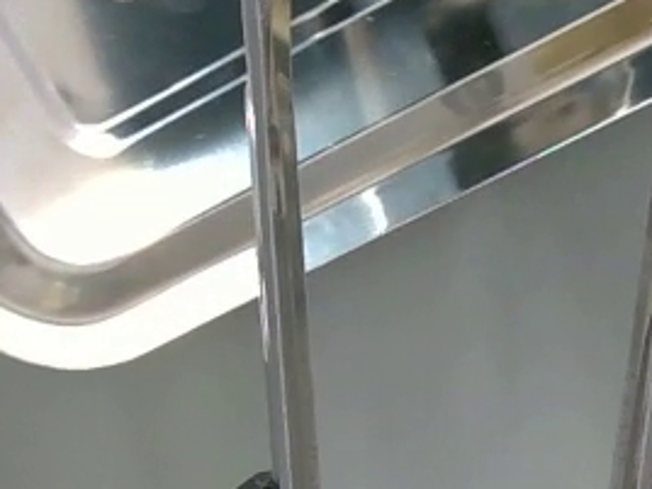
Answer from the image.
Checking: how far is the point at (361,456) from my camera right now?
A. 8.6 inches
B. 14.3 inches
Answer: A
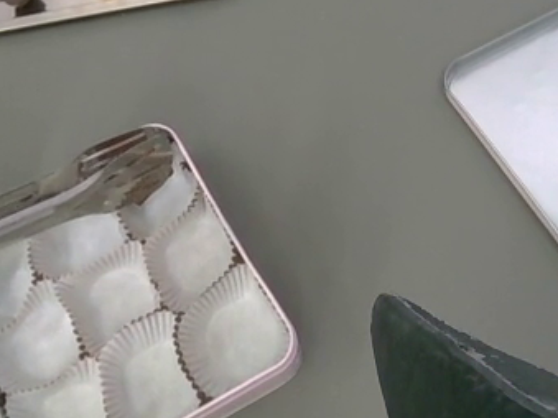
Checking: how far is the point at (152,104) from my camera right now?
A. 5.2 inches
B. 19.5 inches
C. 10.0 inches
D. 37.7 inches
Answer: B
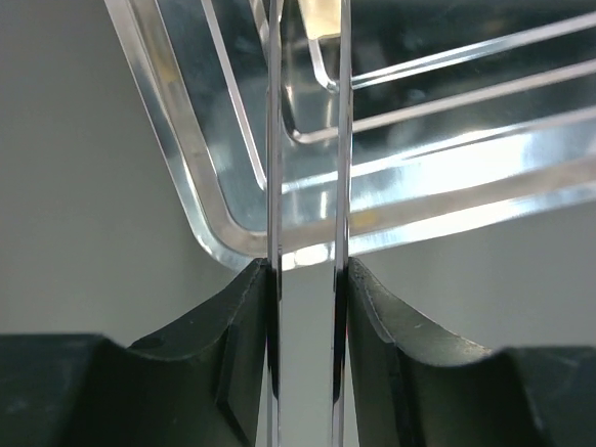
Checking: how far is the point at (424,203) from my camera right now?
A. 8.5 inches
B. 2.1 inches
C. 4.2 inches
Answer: A
